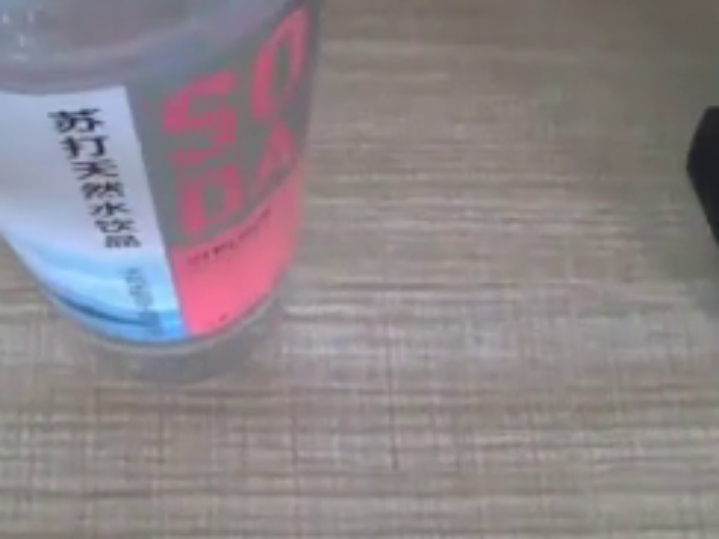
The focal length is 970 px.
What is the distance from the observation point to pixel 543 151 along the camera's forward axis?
0.837 feet

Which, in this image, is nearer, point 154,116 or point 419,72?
point 154,116

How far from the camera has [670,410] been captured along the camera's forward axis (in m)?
0.235

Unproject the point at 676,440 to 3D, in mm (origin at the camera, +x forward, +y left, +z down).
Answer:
(233, -71, 38)

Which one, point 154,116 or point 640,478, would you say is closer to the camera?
point 154,116

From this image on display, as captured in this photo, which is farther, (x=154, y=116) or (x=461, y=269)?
(x=461, y=269)

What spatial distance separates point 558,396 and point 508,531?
3.3 cm

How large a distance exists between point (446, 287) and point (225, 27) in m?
0.157

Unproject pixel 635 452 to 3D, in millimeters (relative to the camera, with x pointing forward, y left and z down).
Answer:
(232, -61, 41)

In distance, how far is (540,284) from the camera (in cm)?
24.3

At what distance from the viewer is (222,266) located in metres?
0.148

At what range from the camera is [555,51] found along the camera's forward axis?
0.872 ft

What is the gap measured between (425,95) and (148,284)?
135 millimetres

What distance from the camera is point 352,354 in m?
0.234

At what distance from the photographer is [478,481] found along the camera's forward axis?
0.227m

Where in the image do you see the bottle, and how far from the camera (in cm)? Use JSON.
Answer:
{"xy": [89, 27], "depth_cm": 8.3}

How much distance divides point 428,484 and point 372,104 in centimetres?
9.8

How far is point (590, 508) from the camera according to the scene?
227 mm
